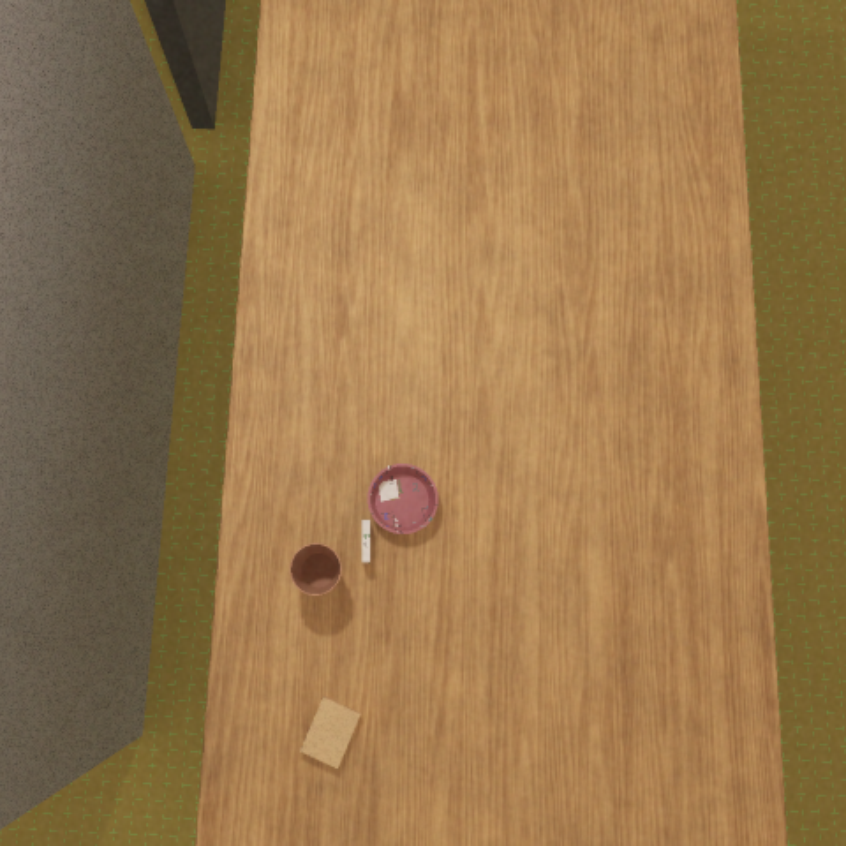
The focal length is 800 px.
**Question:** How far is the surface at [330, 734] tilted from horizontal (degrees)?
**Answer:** 0

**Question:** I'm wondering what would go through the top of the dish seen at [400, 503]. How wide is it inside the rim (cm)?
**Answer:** 8

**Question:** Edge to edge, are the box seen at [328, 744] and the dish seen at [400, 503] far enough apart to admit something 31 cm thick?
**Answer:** No

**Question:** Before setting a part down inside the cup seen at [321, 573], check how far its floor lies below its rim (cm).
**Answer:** 7

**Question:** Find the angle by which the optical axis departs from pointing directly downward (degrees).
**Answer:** 12

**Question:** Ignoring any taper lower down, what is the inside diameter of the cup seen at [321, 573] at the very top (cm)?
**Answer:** 6

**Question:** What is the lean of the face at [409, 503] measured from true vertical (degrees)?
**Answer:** 90

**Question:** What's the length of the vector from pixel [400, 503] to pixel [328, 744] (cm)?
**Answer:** 31

